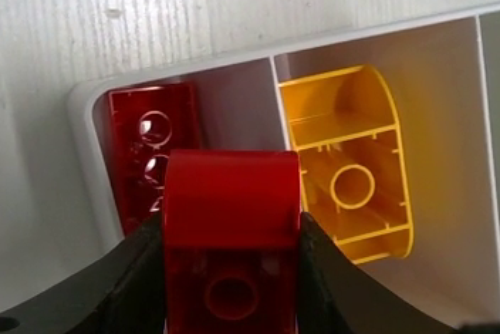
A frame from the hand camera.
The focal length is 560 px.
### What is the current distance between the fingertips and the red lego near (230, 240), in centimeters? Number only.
2.3

